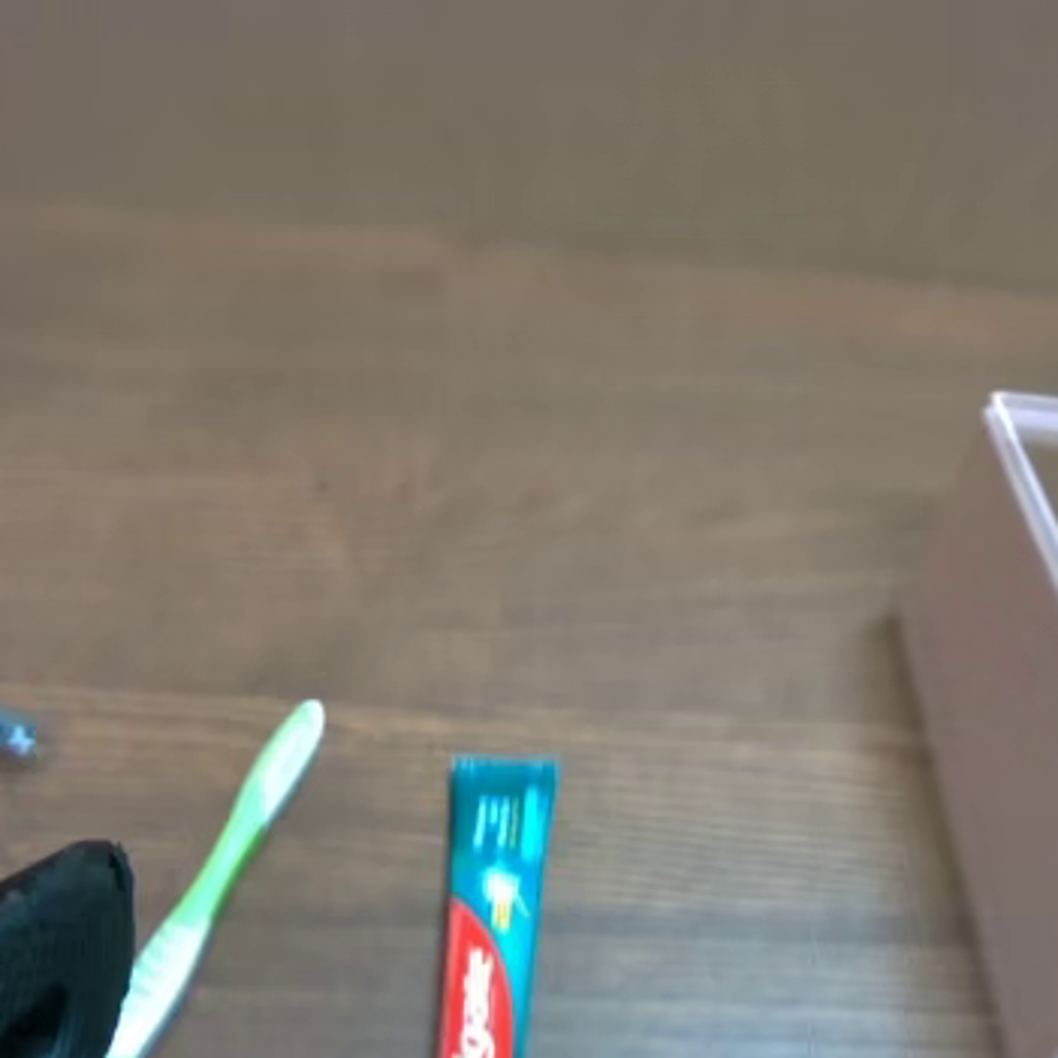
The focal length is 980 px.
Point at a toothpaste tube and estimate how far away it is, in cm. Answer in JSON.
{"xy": [504, 788], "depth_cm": 30.8}
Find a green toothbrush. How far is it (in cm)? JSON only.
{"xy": [164, 969], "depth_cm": 25.3}
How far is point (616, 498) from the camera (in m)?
0.431
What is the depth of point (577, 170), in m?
0.582
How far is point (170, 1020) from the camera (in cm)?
24.9
